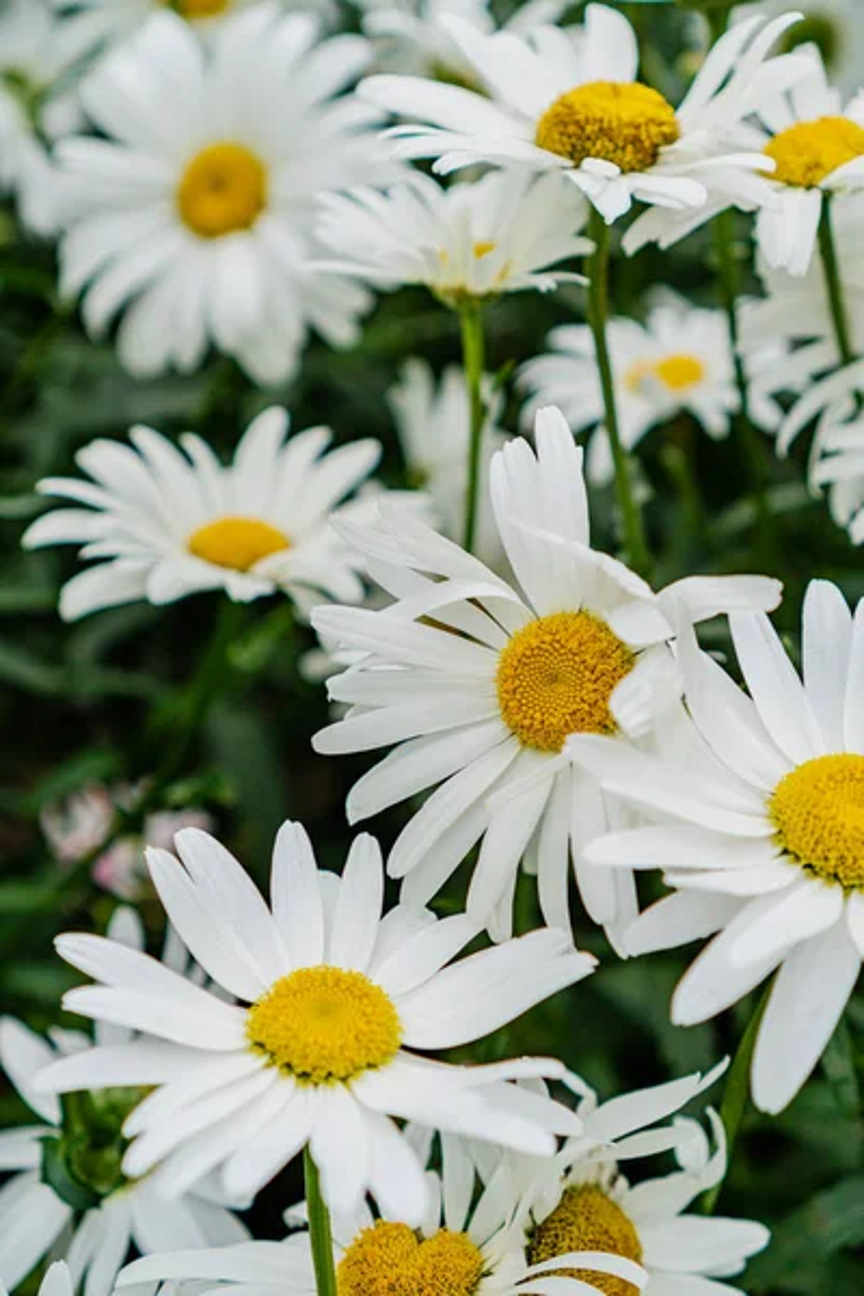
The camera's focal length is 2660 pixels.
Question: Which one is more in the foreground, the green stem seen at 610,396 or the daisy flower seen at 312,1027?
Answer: The daisy flower is nearer.

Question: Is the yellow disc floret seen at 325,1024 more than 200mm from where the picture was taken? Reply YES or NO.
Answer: YES

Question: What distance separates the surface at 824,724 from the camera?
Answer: Somewhere near 42.1cm.

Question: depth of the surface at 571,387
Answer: 68.2cm or so.

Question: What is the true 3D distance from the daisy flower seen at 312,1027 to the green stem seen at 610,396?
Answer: I get 16.3cm.

